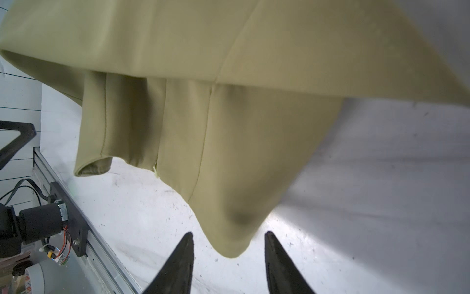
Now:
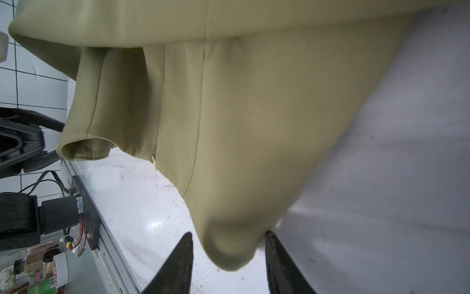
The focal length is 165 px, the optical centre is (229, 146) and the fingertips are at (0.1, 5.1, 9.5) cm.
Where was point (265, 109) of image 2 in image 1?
[259, 138]
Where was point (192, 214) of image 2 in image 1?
[197, 215]
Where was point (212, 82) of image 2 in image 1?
[217, 112]
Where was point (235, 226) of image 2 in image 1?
[234, 223]
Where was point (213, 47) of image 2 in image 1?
[218, 86]
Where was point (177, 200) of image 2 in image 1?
[177, 203]
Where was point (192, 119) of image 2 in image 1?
[197, 138]
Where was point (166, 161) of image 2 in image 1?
[168, 171]
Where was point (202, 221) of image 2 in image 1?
[208, 219]
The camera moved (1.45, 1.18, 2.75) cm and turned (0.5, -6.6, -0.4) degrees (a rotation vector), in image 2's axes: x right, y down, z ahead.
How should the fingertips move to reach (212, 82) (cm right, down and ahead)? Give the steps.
In image 1: (217, 112)
Lens distortion: small
With the camera's turn undone = (217, 112) rotated by (-0.5, 6.6, 0.4) degrees = (236, 114)
Disparity in y = 114 - 82 = 32 px
Pixels from centre = 114 - 146 = -32 px
Depth = (focal length * move down - pixels from centre * move ahead) / disparity = (165 * 1.18 - (-32) * 2.75) / 32 = (194.7 - (-88)) / 32 = 282.7 / 32 = 8.8 cm
Right of the camera ~ -0.9 cm
Down from the camera ~ -3.2 cm
From the fingertips = (right, down, depth) - fingertips = (-0.9, -3.2, 8.8) - (0.1, 5.1, 9.5) = (-1.0, -8.3, -0.7) cm
Between the fingers? no
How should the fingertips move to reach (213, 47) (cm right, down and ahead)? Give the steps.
In image 1: (218, 86)
Lens distortion: small
With the camera's turn undone = (218, 86) rotated by (-0.5, 6.6, 0.4) degrees = (237, 88)
Disparity in y = 88 - 47 = 41 px
Pixels from centre = 88 - 146 = -58 px
Depth = (focal length * move down - pixels from centre * move ahead) / disparity = (165 * 1.18 - (-58) * 2.75) / 41 = (194.7 - (-159.5)) / 41 = 354.2 / 41 = 8.6 cm
Right of the camera ~ -0.8 cm
Down from the camera ~ -4.9 cm
From the fingertips = (right, down, depth) - fingertips = (-0.8, -4.9, 8.6) - (0.1, 5.1, 9.5) = (-0.9, -10.0, -0.9) cm
Between the fingers? no
